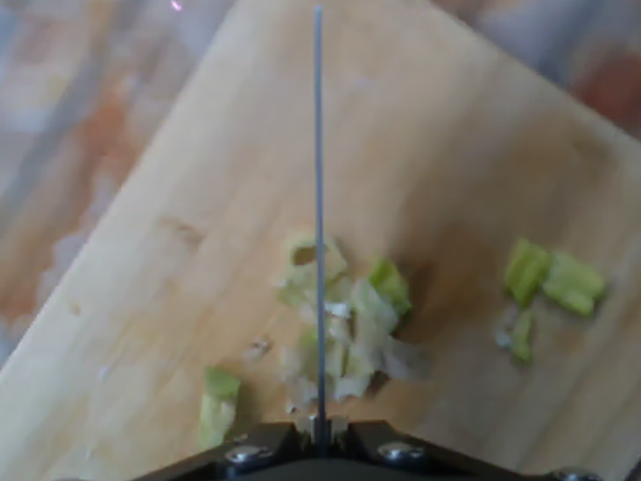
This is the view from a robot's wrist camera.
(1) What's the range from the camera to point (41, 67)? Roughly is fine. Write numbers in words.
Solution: thirty-three centimetres
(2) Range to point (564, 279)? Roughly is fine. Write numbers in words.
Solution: thirty-one centimetres
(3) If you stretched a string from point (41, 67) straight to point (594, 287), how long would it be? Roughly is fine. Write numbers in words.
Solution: twenty-four centimetres
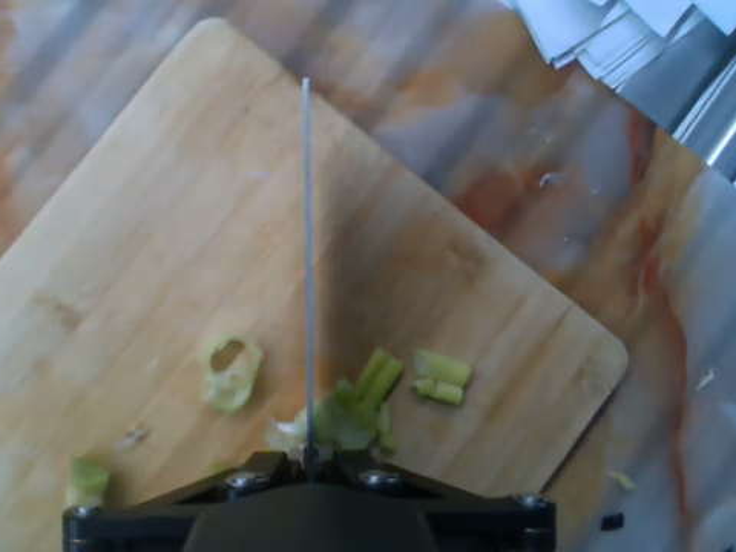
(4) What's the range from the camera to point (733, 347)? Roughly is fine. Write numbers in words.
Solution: thirty-four centimetres
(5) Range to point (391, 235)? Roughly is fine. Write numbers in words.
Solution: twenty-nine centimetres
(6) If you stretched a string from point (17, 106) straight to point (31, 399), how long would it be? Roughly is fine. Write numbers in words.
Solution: twelve centimetres
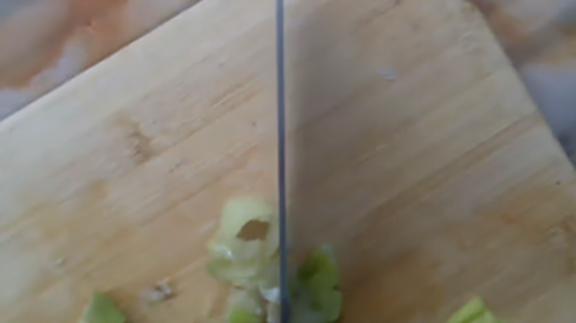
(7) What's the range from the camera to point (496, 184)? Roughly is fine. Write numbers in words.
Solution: twenty-eight centimetres
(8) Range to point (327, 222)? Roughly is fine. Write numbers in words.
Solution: twenty-eight centimetres
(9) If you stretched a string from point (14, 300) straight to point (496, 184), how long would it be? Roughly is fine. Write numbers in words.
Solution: eighteen centimetres
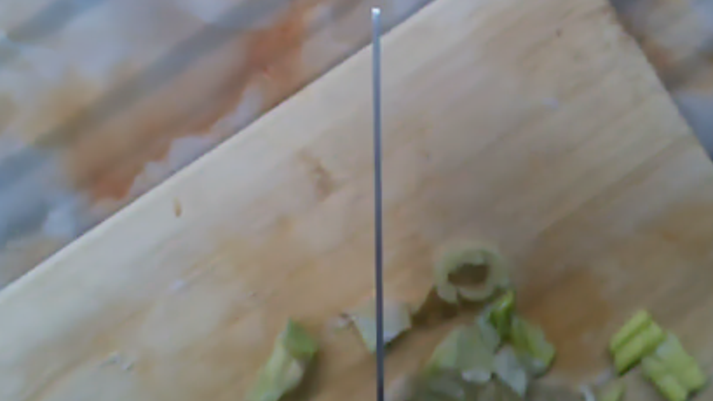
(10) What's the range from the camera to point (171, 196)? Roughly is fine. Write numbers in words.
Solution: thirty centimetres
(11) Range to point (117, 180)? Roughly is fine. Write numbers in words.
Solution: thirty-one centimetres
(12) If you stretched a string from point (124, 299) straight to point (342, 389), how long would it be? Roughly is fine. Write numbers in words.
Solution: nine centimetres
